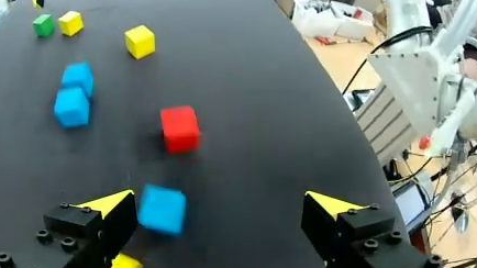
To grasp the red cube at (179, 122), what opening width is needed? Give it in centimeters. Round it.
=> 3
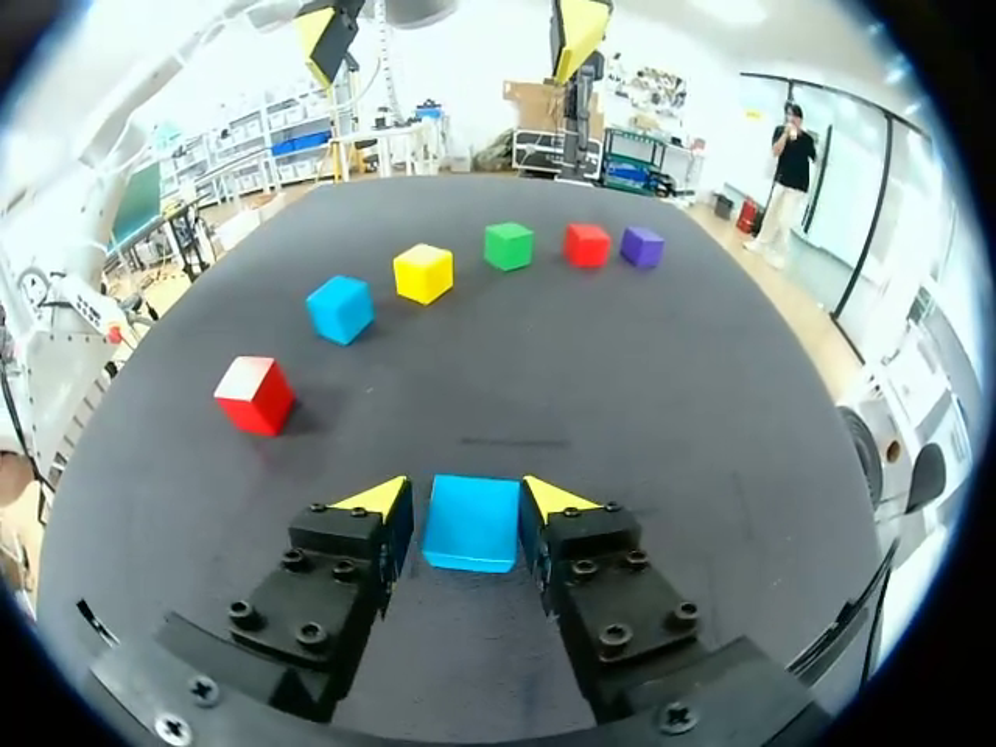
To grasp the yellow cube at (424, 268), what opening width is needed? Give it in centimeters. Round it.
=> 4
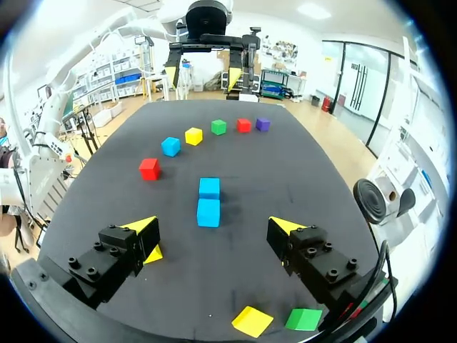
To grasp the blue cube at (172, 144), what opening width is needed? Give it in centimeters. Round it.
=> 4
